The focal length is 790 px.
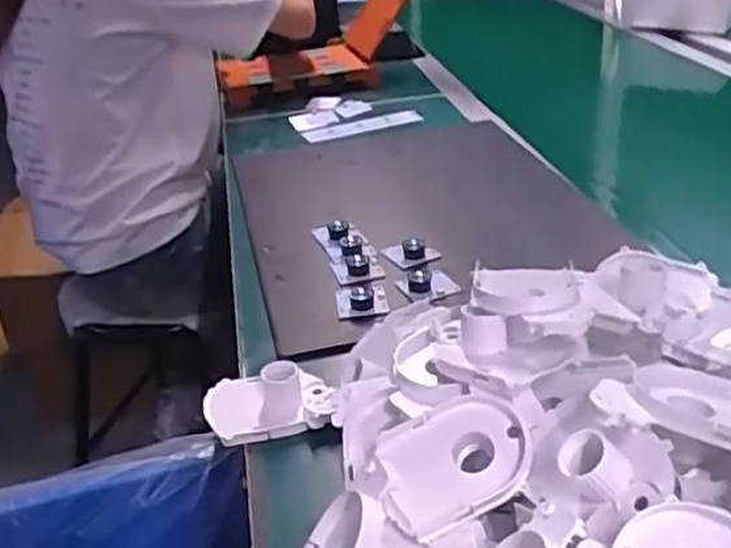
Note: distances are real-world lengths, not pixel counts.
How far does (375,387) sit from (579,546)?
181 mm

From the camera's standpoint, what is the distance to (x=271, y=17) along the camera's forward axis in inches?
41.53

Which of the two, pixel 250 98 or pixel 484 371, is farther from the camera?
pixel 250 98

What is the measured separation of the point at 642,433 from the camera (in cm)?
38.2

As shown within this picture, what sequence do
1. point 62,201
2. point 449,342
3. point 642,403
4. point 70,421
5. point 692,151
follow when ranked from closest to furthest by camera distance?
point 642,403
point 449,342
point 62,201
point 692,151
point 70,421

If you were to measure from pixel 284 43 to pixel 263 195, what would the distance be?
0.30 meters

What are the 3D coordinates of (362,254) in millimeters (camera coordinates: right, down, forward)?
(-2, -18, 743)

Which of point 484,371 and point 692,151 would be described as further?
point 692,151

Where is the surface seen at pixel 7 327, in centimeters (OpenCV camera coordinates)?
(-71.1, 10.6, 159.9)

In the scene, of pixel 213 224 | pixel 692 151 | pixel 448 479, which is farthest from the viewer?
pixel 692 151

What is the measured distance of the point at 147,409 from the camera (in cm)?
166.0

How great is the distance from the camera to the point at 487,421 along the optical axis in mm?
443

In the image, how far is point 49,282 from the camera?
56.29 inches

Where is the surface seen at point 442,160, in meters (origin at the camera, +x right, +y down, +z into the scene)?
(0.107, -0.156, 1.090)

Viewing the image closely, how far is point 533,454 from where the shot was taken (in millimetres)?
423

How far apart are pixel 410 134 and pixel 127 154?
0.39 m

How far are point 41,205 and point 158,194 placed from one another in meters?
0.16

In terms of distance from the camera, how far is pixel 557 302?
463 mm

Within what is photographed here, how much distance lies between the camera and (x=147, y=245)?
1149 mm

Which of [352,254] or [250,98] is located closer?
[352,254]

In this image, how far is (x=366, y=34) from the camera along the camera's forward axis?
125.5cm

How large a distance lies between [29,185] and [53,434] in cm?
79.5

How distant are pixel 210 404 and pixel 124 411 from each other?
117.7 centimetres
